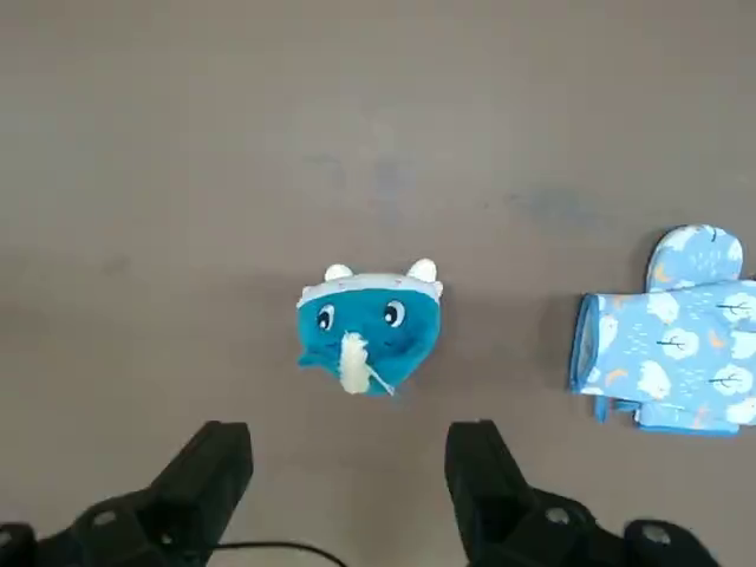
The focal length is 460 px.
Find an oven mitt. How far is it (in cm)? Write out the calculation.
Pixel: (667, 353)
Edges: (663, 239), (663, 430)
Span in pixels = 430 − 239 = 191 px
True span ≈ 24.2 cm
Depth = focal length × true span ÷ span in pixels = 460 × 24.2 ÷ 191 = 58.3 cm
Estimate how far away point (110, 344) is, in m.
0.597
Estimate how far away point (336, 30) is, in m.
0.531
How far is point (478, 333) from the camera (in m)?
0.582
